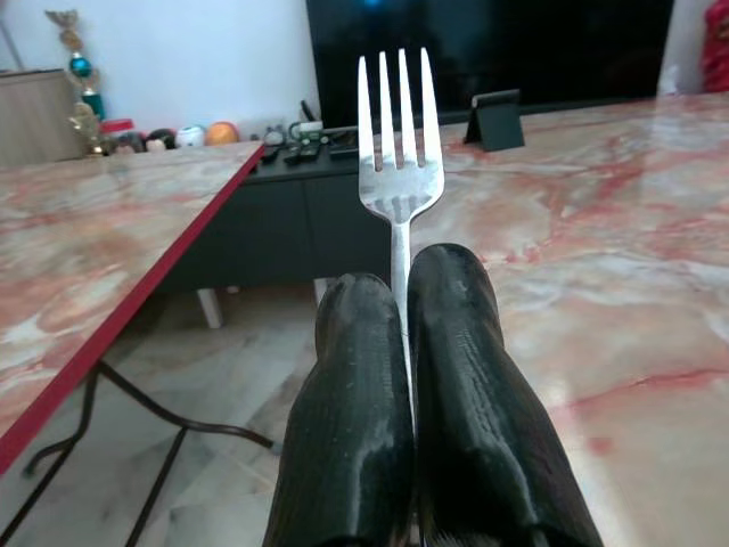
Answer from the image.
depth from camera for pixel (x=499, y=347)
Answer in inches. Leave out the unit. 2.8
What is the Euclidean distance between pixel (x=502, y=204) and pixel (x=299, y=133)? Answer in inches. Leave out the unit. 45.3
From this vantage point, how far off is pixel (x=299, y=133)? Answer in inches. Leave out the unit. 58.7
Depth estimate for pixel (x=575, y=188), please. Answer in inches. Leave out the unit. 19.3
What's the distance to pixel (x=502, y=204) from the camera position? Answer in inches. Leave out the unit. 18.3
